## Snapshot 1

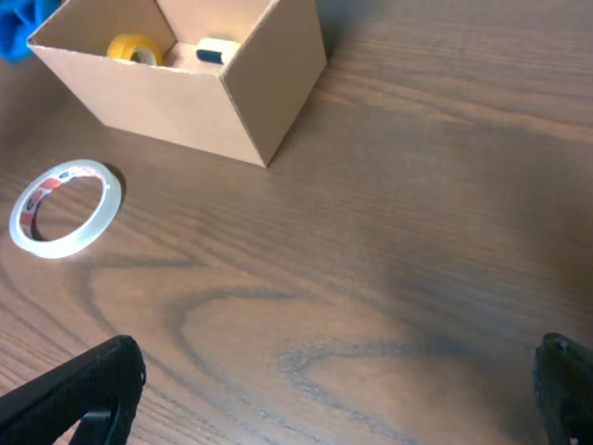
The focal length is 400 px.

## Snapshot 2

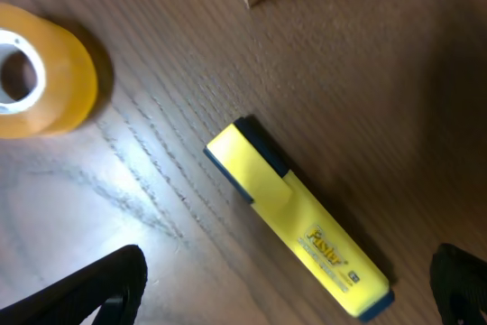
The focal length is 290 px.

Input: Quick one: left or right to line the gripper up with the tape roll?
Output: Left.
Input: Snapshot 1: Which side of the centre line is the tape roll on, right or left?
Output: Left.
